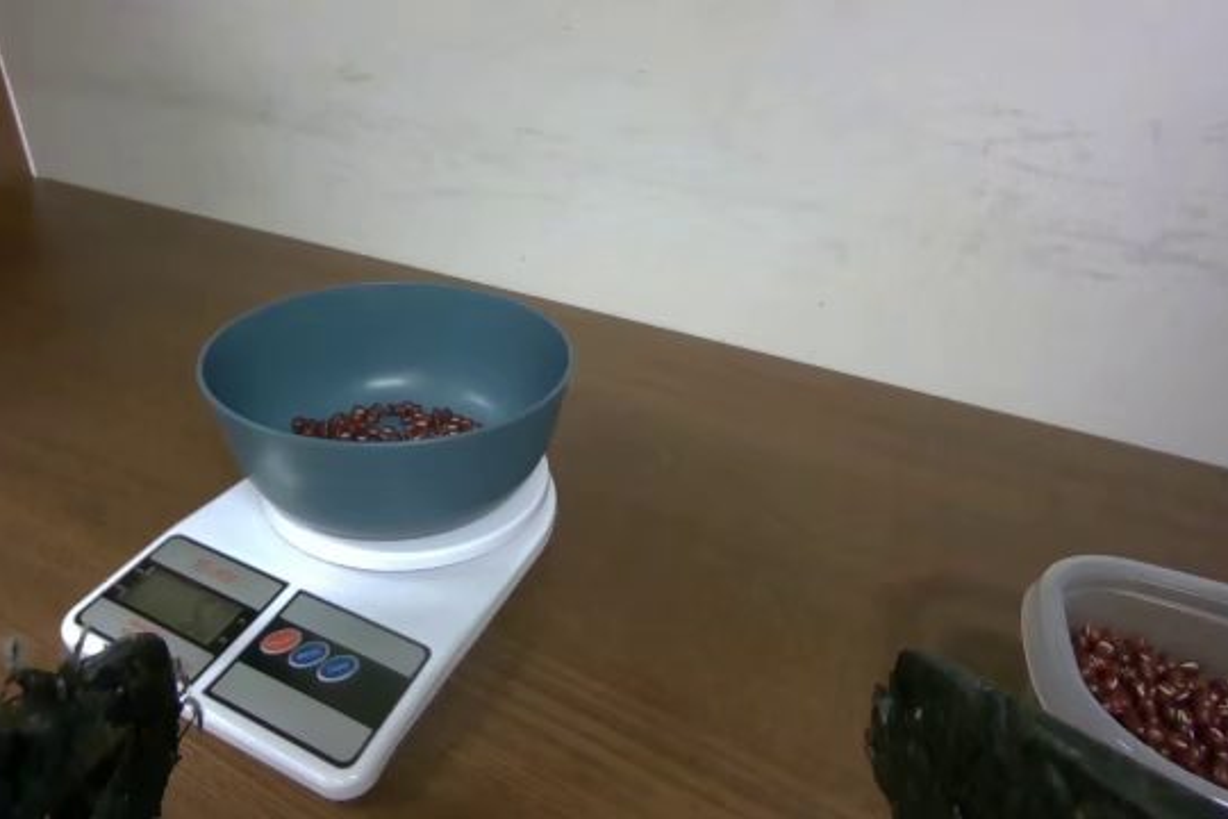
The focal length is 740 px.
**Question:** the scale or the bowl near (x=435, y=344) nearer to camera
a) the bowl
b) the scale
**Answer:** b

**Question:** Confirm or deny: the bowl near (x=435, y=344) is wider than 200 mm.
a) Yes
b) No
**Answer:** b

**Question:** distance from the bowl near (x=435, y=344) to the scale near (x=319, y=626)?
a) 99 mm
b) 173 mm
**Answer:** b

